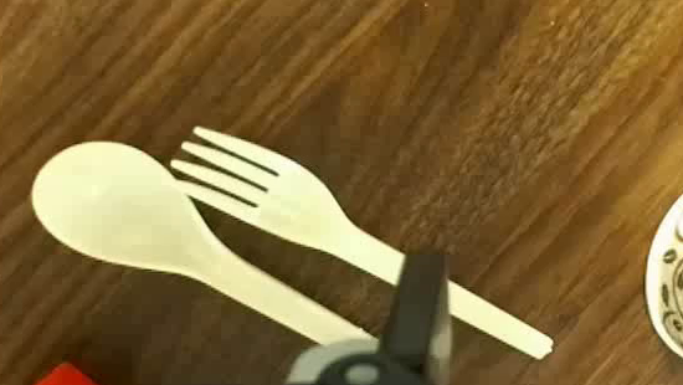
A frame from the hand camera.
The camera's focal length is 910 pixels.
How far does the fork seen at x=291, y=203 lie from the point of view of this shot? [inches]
12.2 inches.
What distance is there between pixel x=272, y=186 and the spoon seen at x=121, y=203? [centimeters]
4.6 centimeters.
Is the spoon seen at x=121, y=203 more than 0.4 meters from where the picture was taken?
Nope.
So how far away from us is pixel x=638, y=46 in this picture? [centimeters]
30.4 centimeters.
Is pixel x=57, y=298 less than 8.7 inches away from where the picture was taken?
Nope.
